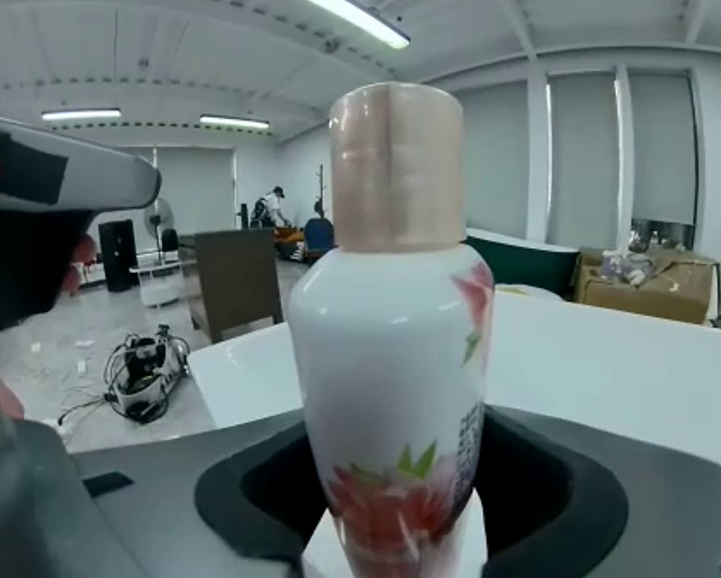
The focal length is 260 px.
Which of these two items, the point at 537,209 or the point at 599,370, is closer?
the point at 599,370

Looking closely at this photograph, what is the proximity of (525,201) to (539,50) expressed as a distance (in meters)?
1.757

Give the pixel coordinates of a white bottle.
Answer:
(394, 399)

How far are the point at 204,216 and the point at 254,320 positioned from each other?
16.106 feet

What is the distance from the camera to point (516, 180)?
258.6cm

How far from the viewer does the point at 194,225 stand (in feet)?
17.158

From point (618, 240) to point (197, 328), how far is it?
411.1 centimetres

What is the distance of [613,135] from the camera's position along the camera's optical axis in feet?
5.537

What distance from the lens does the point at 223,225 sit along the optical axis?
18.384 ft

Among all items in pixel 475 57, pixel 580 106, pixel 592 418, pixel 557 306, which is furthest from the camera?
pixel 475 57

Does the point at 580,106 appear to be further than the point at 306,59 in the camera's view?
No

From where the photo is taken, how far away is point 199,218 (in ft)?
17.254

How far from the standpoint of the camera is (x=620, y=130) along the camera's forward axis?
5.270ft

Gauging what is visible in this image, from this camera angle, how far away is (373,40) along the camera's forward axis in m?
2.320

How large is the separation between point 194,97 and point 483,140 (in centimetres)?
425.4

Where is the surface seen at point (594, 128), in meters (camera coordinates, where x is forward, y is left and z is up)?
(1.819, -2.442, 1.758)

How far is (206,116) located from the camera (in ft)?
11.505

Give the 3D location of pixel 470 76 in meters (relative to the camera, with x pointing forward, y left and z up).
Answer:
(2.577, -1.303, 2.762)
